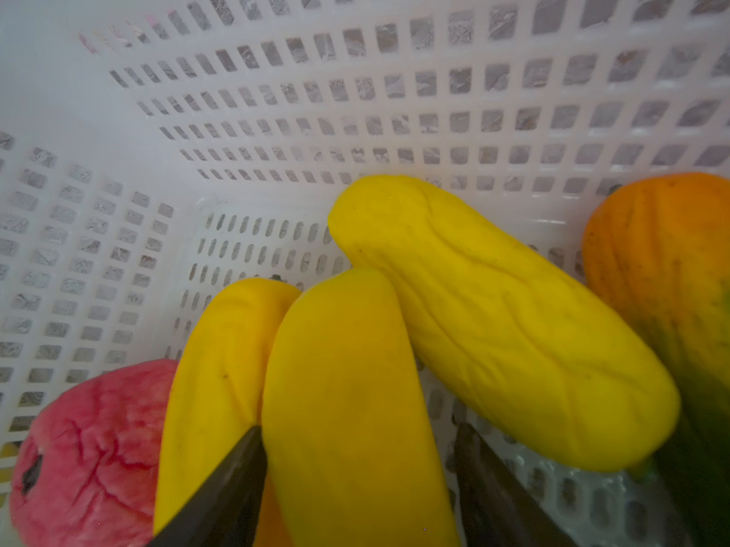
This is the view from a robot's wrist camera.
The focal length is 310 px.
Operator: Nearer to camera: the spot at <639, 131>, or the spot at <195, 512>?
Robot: The spot at <195, 512>
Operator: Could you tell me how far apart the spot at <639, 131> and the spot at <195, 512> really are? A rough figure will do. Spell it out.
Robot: Sixteen centimetres
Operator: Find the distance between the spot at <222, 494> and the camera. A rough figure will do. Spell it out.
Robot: Seven centimetres
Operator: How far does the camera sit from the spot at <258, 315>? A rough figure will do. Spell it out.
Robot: Eleven centimetres
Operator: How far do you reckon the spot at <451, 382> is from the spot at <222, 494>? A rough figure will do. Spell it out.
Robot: Seven centimetres
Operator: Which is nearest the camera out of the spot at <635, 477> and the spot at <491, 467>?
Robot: The spot at <491, 467>
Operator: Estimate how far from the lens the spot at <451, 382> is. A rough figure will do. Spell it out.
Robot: Ten centimetres
